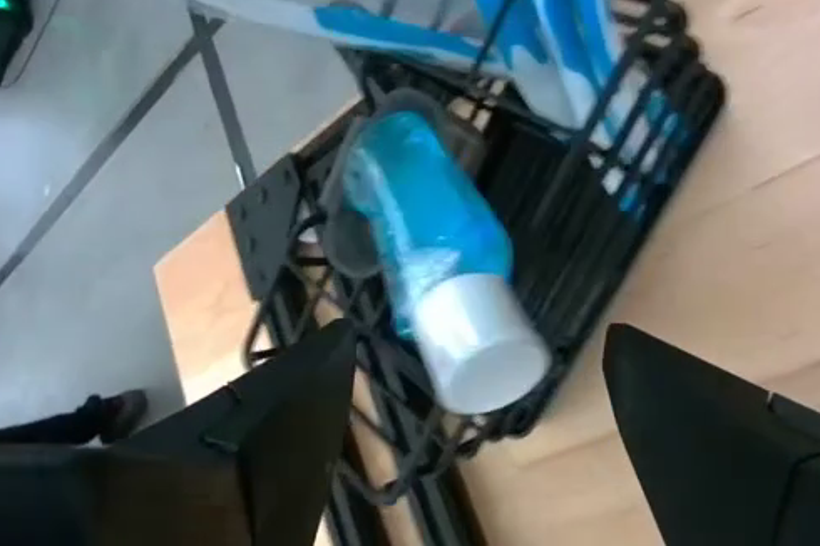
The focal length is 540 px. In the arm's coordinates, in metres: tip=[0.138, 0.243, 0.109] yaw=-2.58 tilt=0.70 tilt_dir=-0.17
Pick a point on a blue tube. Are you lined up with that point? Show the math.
Blue tube: pixel (424, 262)
Where the gripper would land, going straight down: (478, 344)
Gap right in the picture ~ -0.016 m
Gap up in the picture ~ 0.017 m
Picture right, in the arm's axes = (cos(yaw), sin(yaw)) = (cos(-2.58), sin(-2.58)) = (-0.846, -0.533)
Picture up, in the arm's axes = (-sin(yaw), cos(yaw)) = (0.533, -0.846)
Move = gap right * picture right + gap up * picture up = -0.016 * (-0.846, -0.533) + 0.017 * (0.533, -0.846) = (0.023, -0.006) m
Goal = tip + move = (0.138, 0.243) + (0.023, -0.006) = (0.161, 0.237) m
Distance to move = sqrt(0.023**2 + (-0.006)**2) = 0.024 m
Lined up (within 0.02 m)? 0.024 >= 0.02, so no
